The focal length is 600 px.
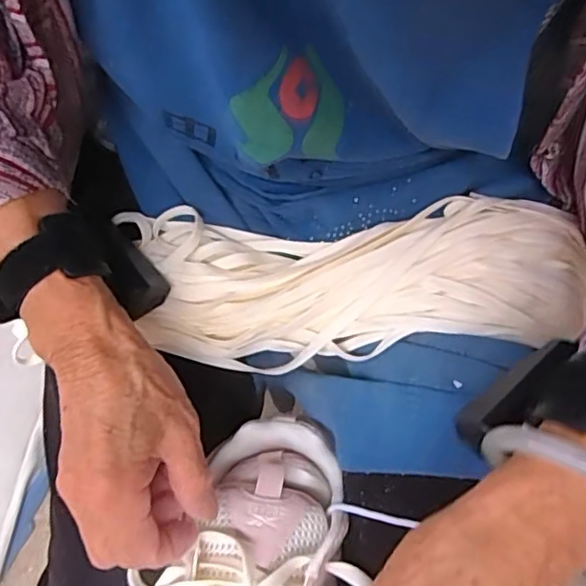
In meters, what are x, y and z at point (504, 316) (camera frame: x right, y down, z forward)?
(0.124, 0.014, 0.349)

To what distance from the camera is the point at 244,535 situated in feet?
1.091

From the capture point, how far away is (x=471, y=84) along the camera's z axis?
10.00 inches

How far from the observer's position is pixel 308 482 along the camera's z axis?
0.369 m

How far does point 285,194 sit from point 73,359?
6.09 inches

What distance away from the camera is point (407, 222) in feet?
1.199

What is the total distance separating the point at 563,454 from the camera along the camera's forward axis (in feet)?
0.735

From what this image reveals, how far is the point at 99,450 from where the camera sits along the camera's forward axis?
0.285 meters

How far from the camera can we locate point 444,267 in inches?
14.02

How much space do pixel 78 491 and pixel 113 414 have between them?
39 millimetres

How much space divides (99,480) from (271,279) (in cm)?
15.2

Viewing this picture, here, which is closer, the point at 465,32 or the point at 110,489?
the point at 465,32

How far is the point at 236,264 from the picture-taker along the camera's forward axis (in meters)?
0.373

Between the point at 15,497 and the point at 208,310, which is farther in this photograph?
the point at 15,497

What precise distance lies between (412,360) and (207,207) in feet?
0.522

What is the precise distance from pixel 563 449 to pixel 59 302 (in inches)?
9.19

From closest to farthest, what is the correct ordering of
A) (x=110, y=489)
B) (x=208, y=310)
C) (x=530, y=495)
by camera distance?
(x=530, y=495)
(x=110, y=489)
(x=208, y=310)

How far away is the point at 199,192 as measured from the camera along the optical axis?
1.242ft

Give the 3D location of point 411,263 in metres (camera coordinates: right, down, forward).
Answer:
(0.071, -0.018, 0.358)

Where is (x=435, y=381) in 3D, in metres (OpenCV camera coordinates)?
(0.083, 0.051, 0.345)

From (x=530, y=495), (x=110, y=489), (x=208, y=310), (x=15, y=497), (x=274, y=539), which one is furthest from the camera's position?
(x=15, y=497)

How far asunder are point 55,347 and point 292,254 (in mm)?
152

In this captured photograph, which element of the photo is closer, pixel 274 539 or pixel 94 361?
pixel 94 361
